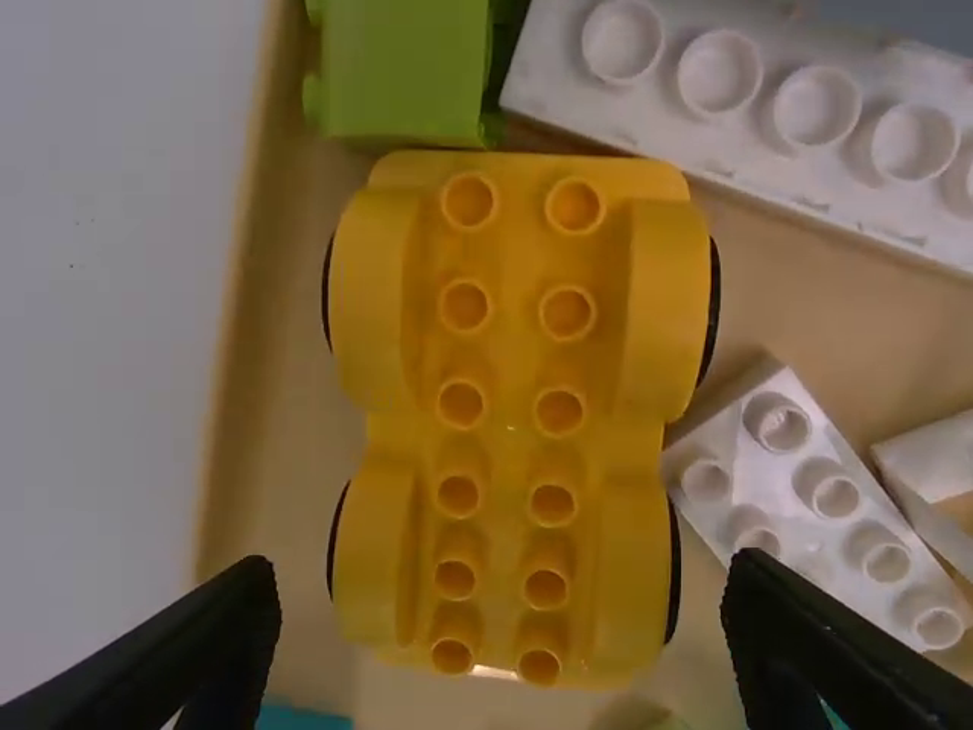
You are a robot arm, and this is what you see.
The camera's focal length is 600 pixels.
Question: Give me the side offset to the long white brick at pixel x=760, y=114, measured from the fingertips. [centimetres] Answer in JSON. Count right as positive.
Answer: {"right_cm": 4.3}

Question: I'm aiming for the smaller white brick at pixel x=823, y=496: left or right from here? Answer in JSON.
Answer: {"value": "right"}

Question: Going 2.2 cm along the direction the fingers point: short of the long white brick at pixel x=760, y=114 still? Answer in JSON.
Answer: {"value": true}

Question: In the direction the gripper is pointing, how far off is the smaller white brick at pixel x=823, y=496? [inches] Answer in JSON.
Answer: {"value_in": 0.8}

